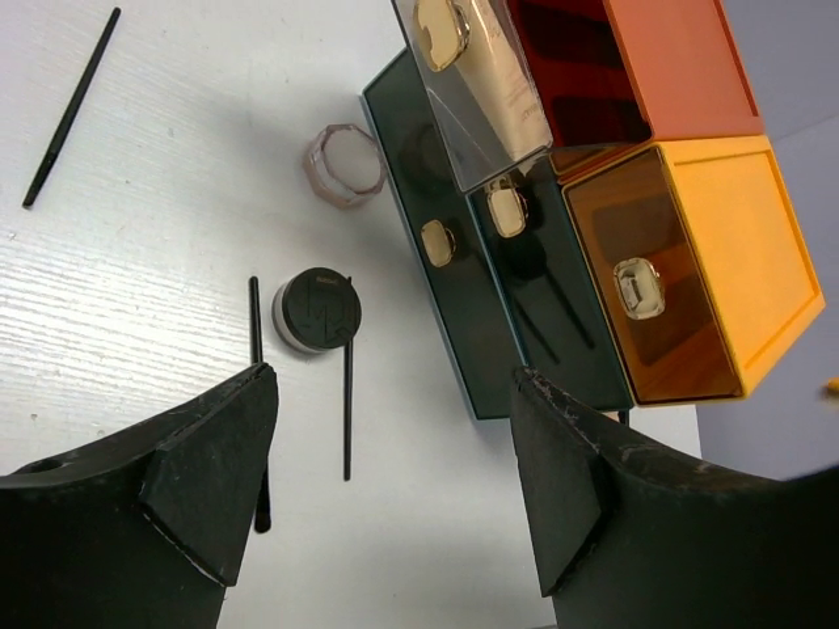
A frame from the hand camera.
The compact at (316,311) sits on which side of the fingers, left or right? For the compact at (316,311), it's left.
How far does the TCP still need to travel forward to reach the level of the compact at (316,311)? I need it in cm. The compact at (316,311): 16.0 centimeters.
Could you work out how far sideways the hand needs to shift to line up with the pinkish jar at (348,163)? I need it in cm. 4.7 centimeters left, more or less.
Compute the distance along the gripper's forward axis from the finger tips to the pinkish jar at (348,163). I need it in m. The pinkish jar at (348,163) is 0.285 meters ahead.
